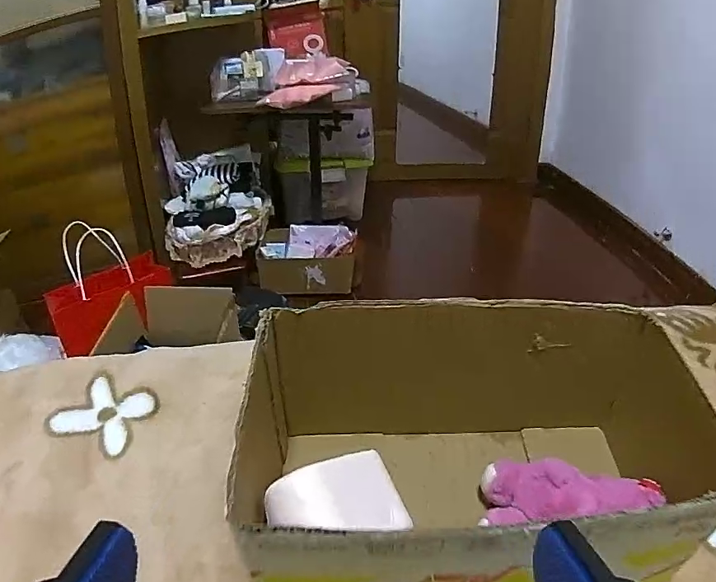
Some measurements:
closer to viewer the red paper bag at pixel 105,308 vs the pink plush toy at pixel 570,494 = pink plush toy
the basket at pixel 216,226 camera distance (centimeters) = 120
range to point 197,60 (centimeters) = 127
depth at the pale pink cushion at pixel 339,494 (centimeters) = 22
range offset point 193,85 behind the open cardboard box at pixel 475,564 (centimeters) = 112
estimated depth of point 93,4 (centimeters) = 94
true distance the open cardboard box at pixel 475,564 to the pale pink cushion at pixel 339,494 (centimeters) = 7
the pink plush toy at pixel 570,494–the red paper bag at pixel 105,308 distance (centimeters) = 77
